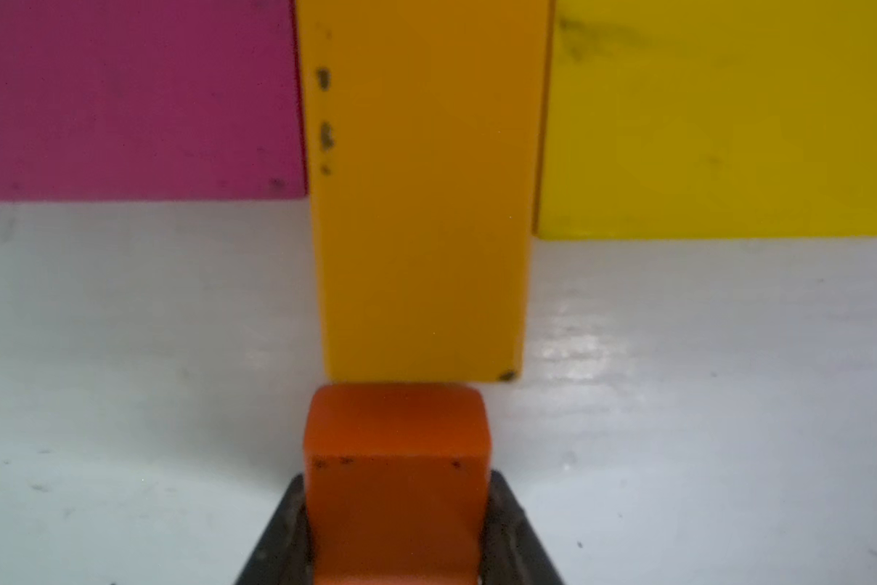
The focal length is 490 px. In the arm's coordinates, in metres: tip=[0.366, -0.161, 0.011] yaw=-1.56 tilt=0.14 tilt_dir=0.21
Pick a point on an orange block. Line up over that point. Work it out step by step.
Orange block: pixel (393, 546)
Where the gripper would land: (401, 496)
Gap right in the image ≈ -0.001 m
Gap up in the image ≈ 0.005 m (as if seen from straight overhead; perspective puts the point's pixel below the landing spot)
Image right, in the arm's axes = (cos(yaw), sin(yaw)) = (cos(-1.56), sin(-1.56)) = (0.011, -1.000)
Image up, in the arm's axes = (-sin(yaw), cos(yaw)) = (1.000, 0.011)
Move = gap right * image right + gap up * image up = -0.001 * (0.011, -1.000) + 0.005 * (1.000, 0.011) = (0.005, 0.001) m
New position = tip + move = (0.366, -0.161) + (0.005, 0.001) = (0.371, -0.160) m
Length of the move = sqrt(0.005^2 + 0.001^2) = 0.005 m
Lined up to begin with (within 0.02 m)? 0.005 < 0.02, so yes
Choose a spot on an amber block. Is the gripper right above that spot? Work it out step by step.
Amber block: pixel (419, 93)
Where the gripper would land: (401, 496)
Gap right in the image ≈ 0.003 m
Gap up in the image ≈ 0.073 m
Image right, in the arm's axes = (cos(yaw), sin(yaw)) = (cos(-1.56), sin(-1.56)) = (0.011, -1.000)
Image up, in the arm's axes = (-sin(yaw), cos(yaw)) = (1.000, 0.011)
Move = gap right * image right + gap up * image up = 0.003 * (0.011, -1.000) + 0.073 * (1.000, 0.011) = (0.073, -0.002) m
New position = tip + move = (0.366, -0.161) + (0.073, -0.002) = (0.439, -0.163) m
Length of the move = sqrt(0.073^2 + (-0.002)^2) = 0.073 m
Lined up (within 0.02 m)? 0.073 >= 0.02, so no
